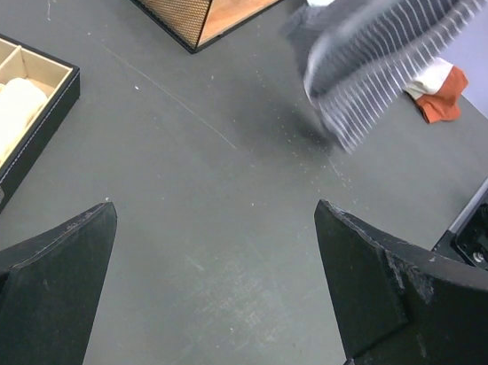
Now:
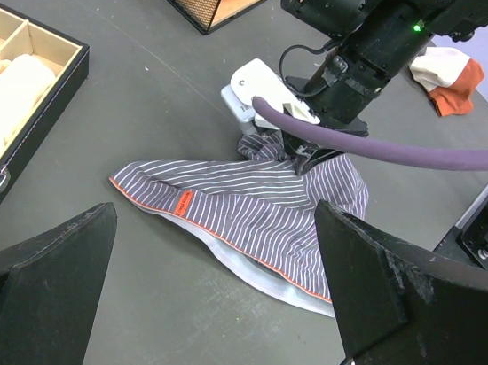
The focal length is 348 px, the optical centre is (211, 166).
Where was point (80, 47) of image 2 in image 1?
[70, 69]
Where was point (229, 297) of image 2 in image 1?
[222, 307]
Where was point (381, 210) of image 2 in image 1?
[373, 216]
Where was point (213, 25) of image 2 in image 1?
[200, 44]
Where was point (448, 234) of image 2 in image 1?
[442, 238]
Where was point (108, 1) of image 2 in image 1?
[99, 25]
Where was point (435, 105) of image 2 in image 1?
[422, 113]
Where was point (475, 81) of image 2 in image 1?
[459, 88]
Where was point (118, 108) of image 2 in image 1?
[109, 126]
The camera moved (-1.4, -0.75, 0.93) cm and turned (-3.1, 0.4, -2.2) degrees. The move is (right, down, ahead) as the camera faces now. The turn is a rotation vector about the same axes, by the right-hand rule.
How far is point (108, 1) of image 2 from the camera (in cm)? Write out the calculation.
Same point in image 1: (99, 25)
Lens distortion: small
With the camera's turn undone = (99, 25) rotated by (3.1, -0.4, 2.2) degrees = (100, -2)
Shift in x = 100 - 108 = -8 px, too small to triangulate
Depth by eye ≈ 46.0 cm
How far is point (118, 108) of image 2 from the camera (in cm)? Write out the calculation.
Same point in image 1: (109, 126)
Lens distortion: small
With the camera's turn undone = (109, 126) rotated by (3.1, -0.4, 2.2) degrees = (108, 103)
Shift in x = 108 - 118 = -10 px
Pixels from centre = 108 - 211 = -103 px
Depth = (focal length · move right - pixels from centre · move ahead) / shift = (348 · (-1.4) - (-103) · 0.93) / (-10) = (-487.2 - (-95.79)) / (-10) = -391.41 / (-10) = 39.1 cm
